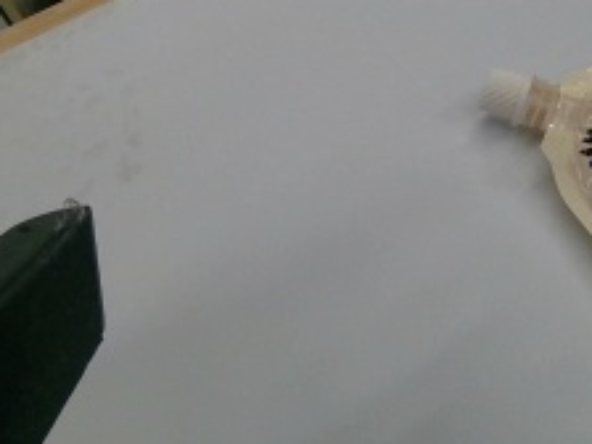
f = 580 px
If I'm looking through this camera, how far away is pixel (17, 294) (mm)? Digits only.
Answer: 71
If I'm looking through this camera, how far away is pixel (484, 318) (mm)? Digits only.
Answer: 180
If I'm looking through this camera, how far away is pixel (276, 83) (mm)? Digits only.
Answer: 283
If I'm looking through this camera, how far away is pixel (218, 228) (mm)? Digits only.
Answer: 230
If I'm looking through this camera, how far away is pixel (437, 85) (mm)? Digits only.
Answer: 254
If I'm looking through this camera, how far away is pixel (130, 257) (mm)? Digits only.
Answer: 231
